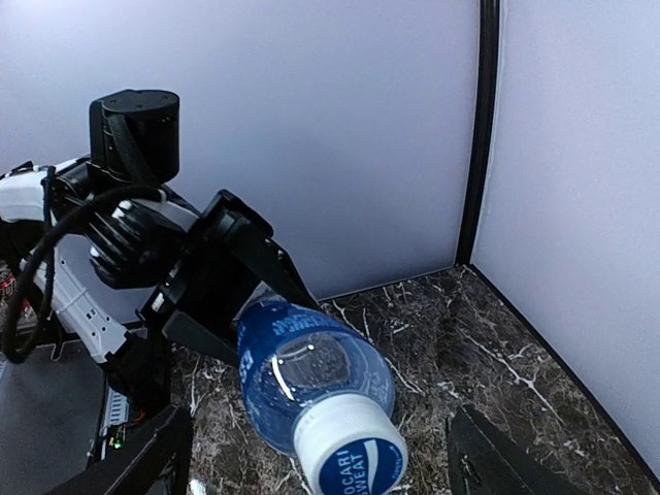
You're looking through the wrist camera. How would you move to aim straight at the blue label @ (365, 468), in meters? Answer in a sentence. Shift it 0.013 meters to the right and 0.007 meters down.
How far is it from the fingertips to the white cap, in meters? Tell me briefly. About 0.012 meters.
